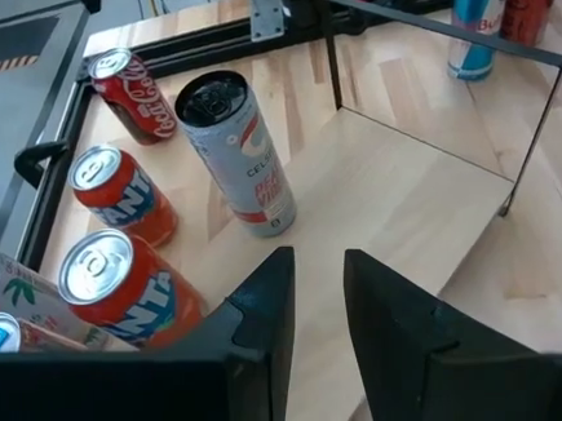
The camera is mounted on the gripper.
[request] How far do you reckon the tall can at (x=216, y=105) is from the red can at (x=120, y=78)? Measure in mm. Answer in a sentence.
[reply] In the real scene, the tall can at (x=216, y=105) and the red can at (x=120, y=78) are separated by 249 mm, point to point.
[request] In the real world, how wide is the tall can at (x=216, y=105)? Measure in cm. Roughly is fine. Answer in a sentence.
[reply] The true width of the tall can at (x=216, y=105) is 5 cm.
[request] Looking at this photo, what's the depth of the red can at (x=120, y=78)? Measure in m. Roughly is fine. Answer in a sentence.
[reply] The camera is separated from the red can at (x=120, y=78) by 0.48 m.
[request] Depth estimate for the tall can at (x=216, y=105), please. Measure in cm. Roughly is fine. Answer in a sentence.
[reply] The z-distance from the camera to the tall can at (x=216, y=105) is 29 cm.
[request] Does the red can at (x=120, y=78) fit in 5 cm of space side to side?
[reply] nope
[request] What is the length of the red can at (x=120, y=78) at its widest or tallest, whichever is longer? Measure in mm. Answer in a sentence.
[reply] The true length of the red can at (x=120, y=78), not its pixel size, is 127 mm.
